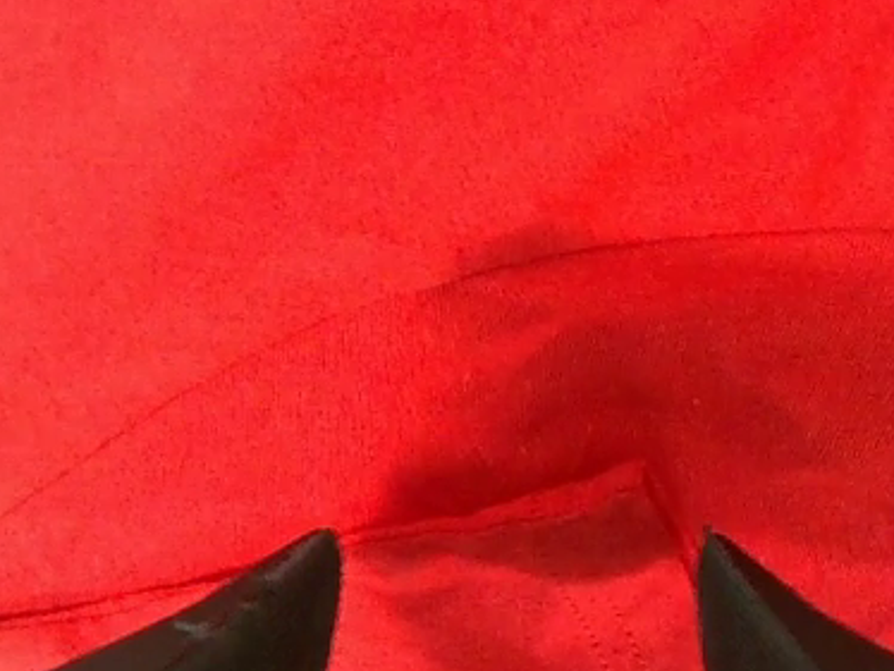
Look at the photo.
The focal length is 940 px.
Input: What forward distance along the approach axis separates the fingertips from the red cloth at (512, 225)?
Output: About 39 millimetres
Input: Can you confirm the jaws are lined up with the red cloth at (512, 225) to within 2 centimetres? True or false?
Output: False
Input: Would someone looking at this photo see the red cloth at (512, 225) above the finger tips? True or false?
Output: True
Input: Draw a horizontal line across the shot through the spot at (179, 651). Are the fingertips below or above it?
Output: Above
